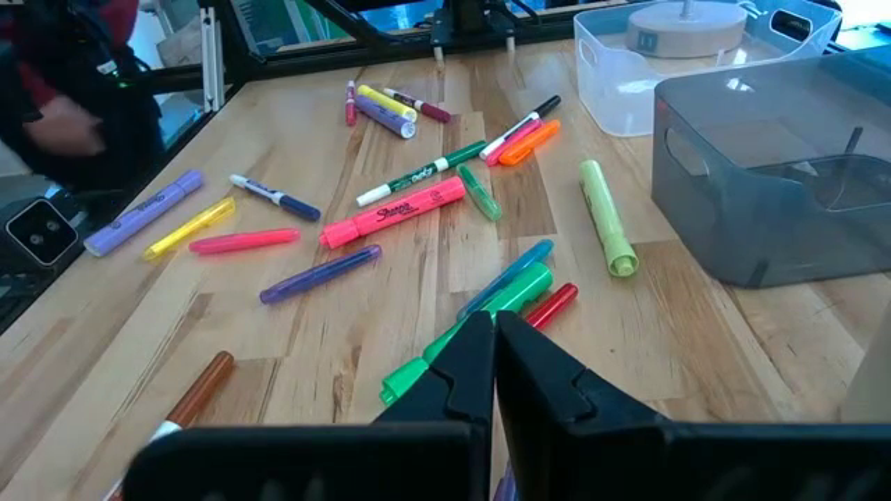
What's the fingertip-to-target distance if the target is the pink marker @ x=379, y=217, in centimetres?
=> 25.5 cm
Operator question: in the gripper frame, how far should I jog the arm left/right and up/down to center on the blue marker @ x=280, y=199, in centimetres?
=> 16.6 cm left, then 4.1 cm down
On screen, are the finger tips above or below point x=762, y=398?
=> Above
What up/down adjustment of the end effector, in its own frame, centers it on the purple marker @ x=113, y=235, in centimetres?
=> 6.6 cm down
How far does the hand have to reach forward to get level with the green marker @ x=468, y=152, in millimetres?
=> 332 mm
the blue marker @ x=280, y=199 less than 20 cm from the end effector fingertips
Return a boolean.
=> False
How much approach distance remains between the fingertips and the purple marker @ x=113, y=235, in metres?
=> 0.265 m
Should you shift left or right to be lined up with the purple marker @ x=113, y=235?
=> Left
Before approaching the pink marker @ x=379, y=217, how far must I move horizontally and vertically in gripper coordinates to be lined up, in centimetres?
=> 7.0 cm left, then 4.3 cm down
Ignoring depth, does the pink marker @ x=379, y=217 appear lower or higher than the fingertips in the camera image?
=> Higher
